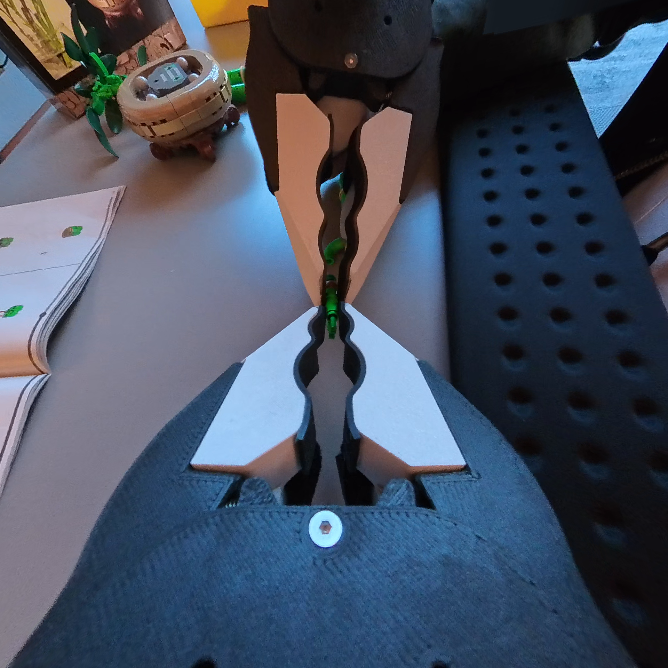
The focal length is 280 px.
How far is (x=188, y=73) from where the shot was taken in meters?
0.259

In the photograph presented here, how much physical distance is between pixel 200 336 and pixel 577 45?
36.7cm

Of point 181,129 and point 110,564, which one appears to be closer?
point 110,564

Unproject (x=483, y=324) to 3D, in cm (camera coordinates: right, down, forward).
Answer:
(7.8, -0.5, 14.6)

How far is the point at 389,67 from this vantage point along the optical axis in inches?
5.02

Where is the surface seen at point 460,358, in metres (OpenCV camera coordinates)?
(0.066, 0.013, 0.146)

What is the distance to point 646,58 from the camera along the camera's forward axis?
4.176 feet

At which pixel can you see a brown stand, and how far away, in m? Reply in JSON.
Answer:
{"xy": [203, 148], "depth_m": 0.262}

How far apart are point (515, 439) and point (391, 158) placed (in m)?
0.143

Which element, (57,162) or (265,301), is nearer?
(265,301)

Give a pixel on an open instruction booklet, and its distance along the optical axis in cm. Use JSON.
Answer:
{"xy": [50, 275], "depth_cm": 23.1}

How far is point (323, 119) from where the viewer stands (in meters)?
0.132

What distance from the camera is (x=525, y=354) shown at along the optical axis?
0.444 ft

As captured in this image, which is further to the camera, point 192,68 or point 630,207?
point 192,68

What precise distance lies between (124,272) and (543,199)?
12.07 inches

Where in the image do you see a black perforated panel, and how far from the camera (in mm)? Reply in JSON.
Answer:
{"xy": [542, 289], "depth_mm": 148}

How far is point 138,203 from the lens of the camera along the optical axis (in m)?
0.265

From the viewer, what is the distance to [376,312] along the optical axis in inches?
7.13

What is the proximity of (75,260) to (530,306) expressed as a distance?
13.28 inches

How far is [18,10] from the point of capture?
28.3 cm
